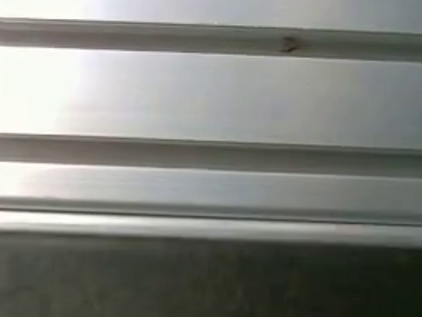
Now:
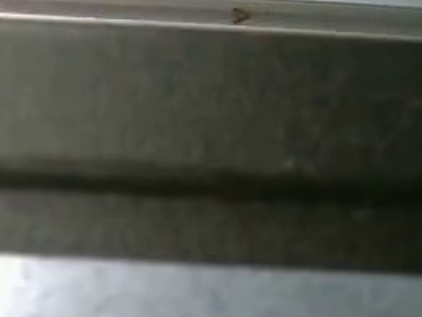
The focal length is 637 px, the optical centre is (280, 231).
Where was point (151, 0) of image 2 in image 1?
[200, 34]
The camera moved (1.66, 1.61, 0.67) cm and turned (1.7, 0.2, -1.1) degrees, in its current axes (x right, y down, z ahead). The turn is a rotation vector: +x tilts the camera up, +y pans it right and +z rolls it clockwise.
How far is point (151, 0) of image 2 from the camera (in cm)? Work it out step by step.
In image 1: (200, 34)
Lens distortion: small
With the camera's turn undone = (200, 34) rotated by (-1.7, -0.2, 1.1) degrees = (202, 53)
Parallax in y = 53 - 0 = 53 px
Pixels from centre = 53 - 231 = -178 px
Depth = (focal length · move down - pixels from centre · move ahead) / parallax = (637 · 1.61 - (-178) · 0.67) / 53 = (1025.57 - (-119.26)) / 53 = 1144.83 / 53 = 21.6 cm
